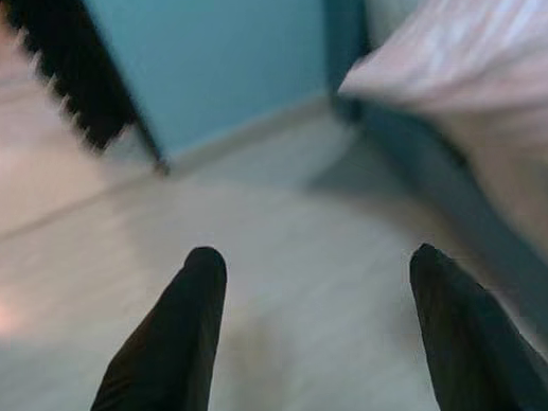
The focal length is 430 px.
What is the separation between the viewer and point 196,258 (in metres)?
0.095

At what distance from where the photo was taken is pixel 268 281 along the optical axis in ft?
2.690

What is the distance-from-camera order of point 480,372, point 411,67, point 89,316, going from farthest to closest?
point 89,316, point 411,67, point 480,372

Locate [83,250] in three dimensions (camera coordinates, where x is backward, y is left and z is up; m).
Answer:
(-0.888, 0.386, -0.091)

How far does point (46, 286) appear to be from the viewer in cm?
85.4

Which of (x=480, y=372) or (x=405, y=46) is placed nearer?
(x=480, y=372)

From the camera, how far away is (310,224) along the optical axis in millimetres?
872

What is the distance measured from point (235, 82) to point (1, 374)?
2.294ft

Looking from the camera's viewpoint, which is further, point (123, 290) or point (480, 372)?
point (123, 290)

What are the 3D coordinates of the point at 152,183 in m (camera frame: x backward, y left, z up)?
(-0.974, 0.272, 0.049)

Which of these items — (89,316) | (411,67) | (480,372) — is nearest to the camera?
(480,372)

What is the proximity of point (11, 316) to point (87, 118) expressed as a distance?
428 mm

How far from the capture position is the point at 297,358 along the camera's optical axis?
0.754m

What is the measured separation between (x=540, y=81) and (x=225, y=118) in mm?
650

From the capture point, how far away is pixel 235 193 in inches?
36.75

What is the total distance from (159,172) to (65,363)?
42.7 centimetres

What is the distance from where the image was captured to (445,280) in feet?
0.286

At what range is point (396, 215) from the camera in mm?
860

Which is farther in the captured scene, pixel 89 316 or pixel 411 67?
pixel 89 316

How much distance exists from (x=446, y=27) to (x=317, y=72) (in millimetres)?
541

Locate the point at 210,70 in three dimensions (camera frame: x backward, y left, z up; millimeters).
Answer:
(-822, 121, 257)

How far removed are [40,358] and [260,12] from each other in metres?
0.753

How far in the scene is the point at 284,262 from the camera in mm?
836
